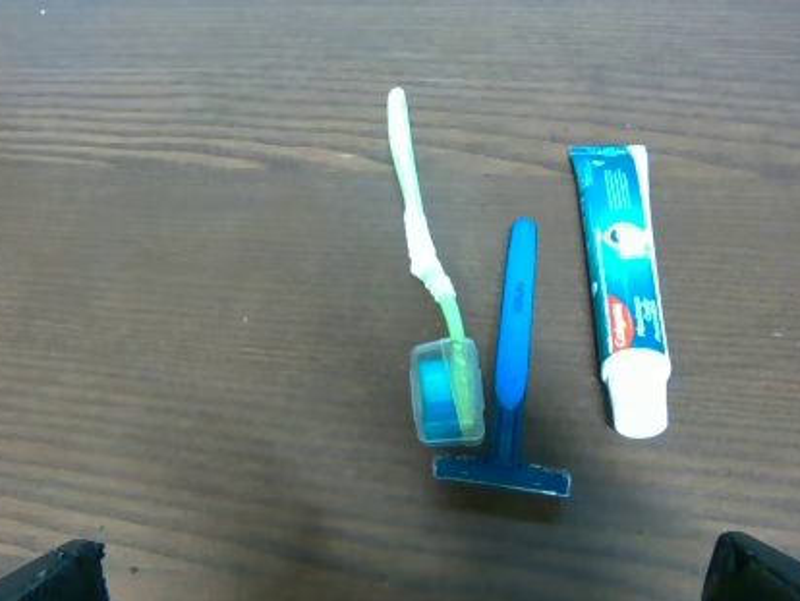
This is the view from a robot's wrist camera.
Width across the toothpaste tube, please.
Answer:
about 2.2 cm
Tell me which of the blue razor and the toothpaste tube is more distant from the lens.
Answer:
the toothpaste tube
